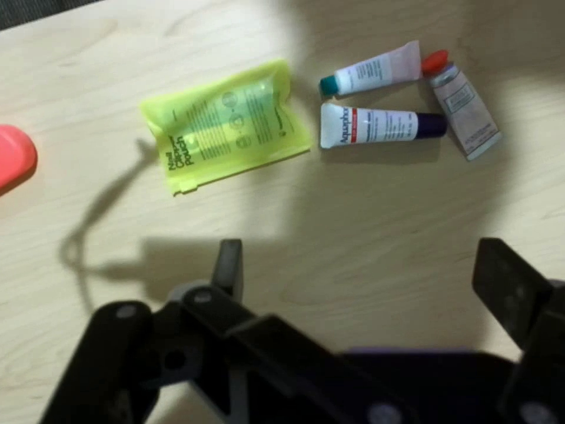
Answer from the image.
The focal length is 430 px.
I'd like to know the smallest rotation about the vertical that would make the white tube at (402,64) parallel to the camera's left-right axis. ~20 degrees
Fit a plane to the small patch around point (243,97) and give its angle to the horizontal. ~17 degrees
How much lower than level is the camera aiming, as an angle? ~73 degrees
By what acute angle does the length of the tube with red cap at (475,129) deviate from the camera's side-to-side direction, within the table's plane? ~54 degrees
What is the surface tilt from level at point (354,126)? ~10 degrees
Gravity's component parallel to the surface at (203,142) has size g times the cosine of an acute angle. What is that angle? ~81 degrees
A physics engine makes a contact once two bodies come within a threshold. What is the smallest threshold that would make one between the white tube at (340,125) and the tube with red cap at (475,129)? ~0.7 inches
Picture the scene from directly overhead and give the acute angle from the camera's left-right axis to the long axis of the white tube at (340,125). ~0 degrees
